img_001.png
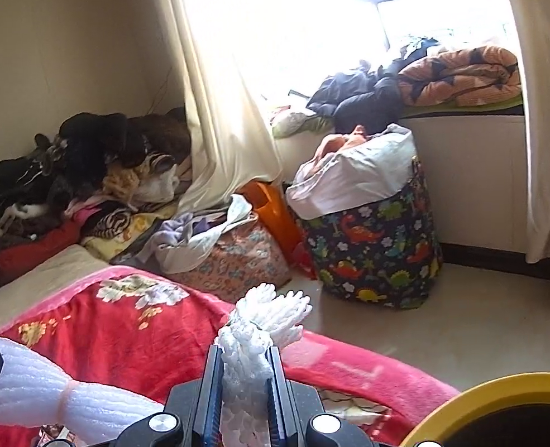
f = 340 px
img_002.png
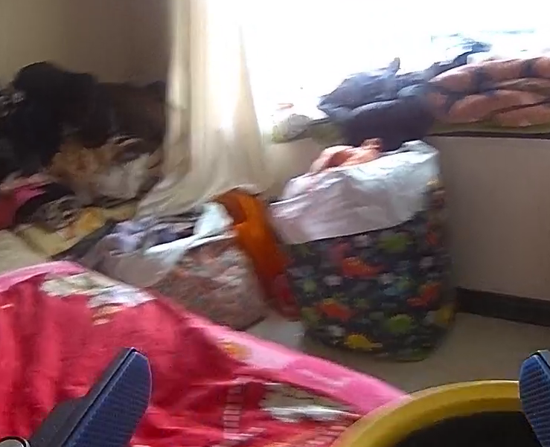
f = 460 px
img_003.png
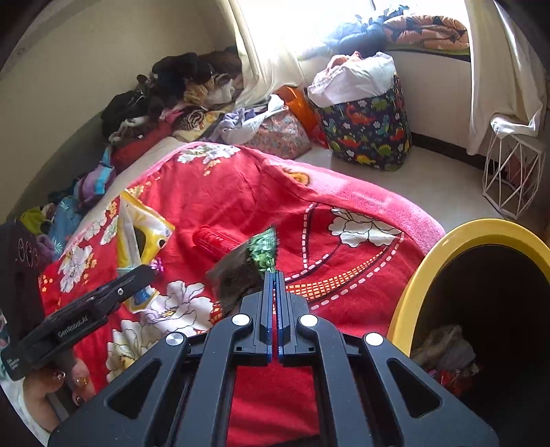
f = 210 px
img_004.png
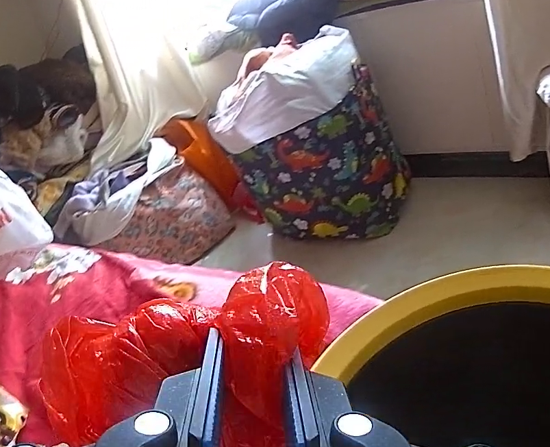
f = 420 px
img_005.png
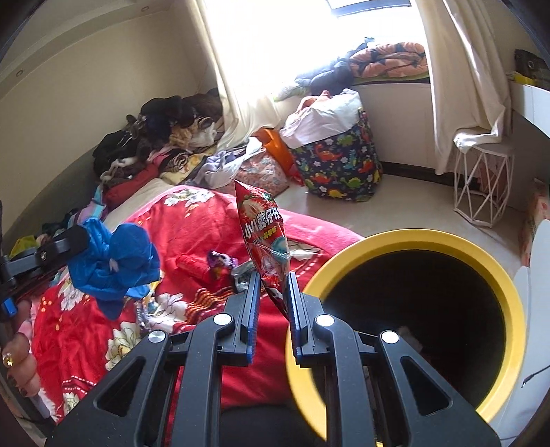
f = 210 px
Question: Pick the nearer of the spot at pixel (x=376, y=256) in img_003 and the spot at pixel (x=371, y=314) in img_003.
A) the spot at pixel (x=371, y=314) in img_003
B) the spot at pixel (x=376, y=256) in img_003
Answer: A)

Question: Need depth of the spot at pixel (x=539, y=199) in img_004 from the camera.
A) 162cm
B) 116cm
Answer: B)

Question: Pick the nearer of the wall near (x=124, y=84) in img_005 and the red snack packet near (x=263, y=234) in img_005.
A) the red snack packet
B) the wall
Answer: A)

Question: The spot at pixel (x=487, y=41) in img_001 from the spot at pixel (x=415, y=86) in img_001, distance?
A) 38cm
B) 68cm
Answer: A)

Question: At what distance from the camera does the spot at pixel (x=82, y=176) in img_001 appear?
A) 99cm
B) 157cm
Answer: B)

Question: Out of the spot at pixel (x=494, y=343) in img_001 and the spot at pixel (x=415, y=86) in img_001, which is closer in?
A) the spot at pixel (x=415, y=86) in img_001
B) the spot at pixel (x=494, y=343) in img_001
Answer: B)

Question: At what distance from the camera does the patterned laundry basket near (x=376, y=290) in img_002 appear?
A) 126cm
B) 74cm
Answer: A)

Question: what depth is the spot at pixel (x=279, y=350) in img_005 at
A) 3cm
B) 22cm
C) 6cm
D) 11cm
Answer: B)

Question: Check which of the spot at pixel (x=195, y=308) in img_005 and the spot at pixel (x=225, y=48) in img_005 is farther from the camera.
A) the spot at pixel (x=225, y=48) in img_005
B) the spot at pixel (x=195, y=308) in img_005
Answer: A)

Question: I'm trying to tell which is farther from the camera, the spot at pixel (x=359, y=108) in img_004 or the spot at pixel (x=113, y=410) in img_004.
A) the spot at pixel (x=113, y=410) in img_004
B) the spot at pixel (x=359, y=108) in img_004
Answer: B)

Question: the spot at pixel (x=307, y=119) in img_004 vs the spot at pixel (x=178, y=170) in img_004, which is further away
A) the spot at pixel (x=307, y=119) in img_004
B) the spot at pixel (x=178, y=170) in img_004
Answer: B)

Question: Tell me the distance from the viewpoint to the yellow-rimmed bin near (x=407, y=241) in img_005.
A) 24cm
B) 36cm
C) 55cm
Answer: A)

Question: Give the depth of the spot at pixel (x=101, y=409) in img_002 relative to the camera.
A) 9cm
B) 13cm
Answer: A)

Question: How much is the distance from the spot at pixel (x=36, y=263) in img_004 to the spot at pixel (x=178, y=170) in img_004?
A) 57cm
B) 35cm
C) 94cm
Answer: C)

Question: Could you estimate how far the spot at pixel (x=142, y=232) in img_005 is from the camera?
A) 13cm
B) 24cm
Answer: A)

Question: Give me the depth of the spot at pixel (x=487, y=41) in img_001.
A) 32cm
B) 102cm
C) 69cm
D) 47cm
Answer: B)

